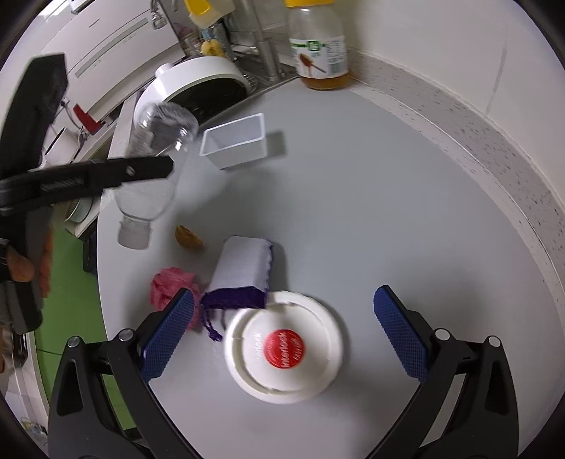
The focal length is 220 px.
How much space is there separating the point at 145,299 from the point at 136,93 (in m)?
0.989

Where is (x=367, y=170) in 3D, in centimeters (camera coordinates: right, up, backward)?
(9.2, 6.4, -21.7)

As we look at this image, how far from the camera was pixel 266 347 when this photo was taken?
0.510 ft

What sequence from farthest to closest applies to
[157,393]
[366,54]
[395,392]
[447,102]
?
[366,54] > [447,102] > [157,393] > [395,392]

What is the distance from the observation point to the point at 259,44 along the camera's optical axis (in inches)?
11.53

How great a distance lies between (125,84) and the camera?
629mm

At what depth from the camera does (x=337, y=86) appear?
0.292 metres

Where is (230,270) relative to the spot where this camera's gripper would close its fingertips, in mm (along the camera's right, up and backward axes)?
(-42, 4, -37)

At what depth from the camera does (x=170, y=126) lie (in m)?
0.148

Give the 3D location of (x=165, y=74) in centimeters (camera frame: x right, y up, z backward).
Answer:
(-17.3, 22.8, -22.6)

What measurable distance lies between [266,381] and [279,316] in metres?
0.057

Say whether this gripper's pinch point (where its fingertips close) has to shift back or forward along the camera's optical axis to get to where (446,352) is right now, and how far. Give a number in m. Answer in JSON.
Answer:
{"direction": "back", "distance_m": 0.078}

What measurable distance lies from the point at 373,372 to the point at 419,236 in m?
0.127

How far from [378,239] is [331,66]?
0.871 ft

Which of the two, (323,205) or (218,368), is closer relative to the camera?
(218,368)

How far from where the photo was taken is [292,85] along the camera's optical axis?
33.1cm

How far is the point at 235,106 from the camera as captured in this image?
33.3 cm

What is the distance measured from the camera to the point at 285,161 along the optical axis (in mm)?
247

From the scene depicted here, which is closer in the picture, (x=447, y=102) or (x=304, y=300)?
(x=304, y=300)

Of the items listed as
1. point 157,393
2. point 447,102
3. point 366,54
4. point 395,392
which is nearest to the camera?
point 395,392

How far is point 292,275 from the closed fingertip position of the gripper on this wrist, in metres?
0.058

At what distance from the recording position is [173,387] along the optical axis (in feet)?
0.515

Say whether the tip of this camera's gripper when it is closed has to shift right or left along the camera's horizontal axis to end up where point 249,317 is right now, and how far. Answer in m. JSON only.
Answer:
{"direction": "left", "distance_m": 0.028}

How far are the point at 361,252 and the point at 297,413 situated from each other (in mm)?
151

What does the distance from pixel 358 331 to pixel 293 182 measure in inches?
6.36

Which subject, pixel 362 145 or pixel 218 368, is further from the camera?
pixel 362 145

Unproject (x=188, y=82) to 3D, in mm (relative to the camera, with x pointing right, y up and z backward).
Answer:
(-131, 205, -233)
